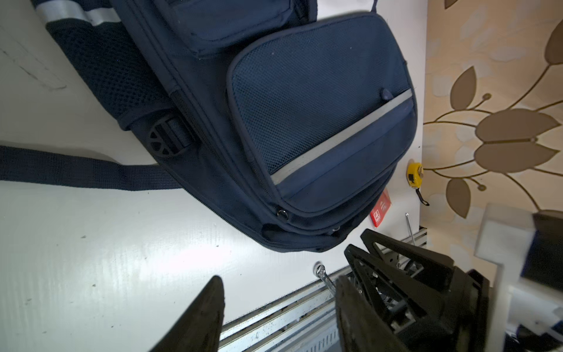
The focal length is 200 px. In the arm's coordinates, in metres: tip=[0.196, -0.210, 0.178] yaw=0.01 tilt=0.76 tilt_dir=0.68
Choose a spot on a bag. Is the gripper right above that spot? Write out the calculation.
Bag: at (282, 136)
Going straight down, the gripper lands at: (192, 220)
Gap right in the picture ≈ 0.052 m
Gap up in the picture ≈ 0.081 m
Picture right, in the arm's axes = (cos(yaw), sin(yaw)) = (cos(0.01), sin(0.01)) = (1.000, 0.010)
Picture up, in the arm's axes = (-sin(yaw), cos(yaw)) = (-0.010, 1.000)
Move = gap right · picture right + gap up · picture up = 0.052 · (1.000, 0.010) + 0.081 · (-0.010, 1.000) = (0.051, 0.082) m
New position = tip + move = (0.196, -0.210) + (0.051, 0.082) = (0.247, -0.128) m
Length of the move = √(0.051² + 0.082²) = 0.097 m
Lined up (within 0.02 m)? 0.097 ≥ 0.02, so no
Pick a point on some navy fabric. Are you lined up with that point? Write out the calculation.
Navy fabric: at (118, 174)
Going straight down, the gripper lands at: (192, 220)
Gap right in the picture ≈ -0.065 m
Gap up in the picture ≈ 0.051 m
Picture right, in the arm's axes = (cos(yaw), sin(yaw)) = (cos(0.01), sin(0.01)) = (1.000, 0.010)
Picture up, in the arm's axes = (-sin(yaw), cos(yaw)) = (-0.010, 1.000)
Move = gap right · picture right + gap up · picture up = -0.065 · (1.000, 0.010) + 0.051 · (-0.010, 1.000) = (-0.066, 0.050) m
New position = tip + move = (0.196, -0.210) + (-0.066, 0.050) = (0.130, -0.160) m
Length of the move = √((-0.066)² + 0.050²) = 0.083 m
Lined up (within 0.02 m)? 0.083 ≥ 0.02, so no
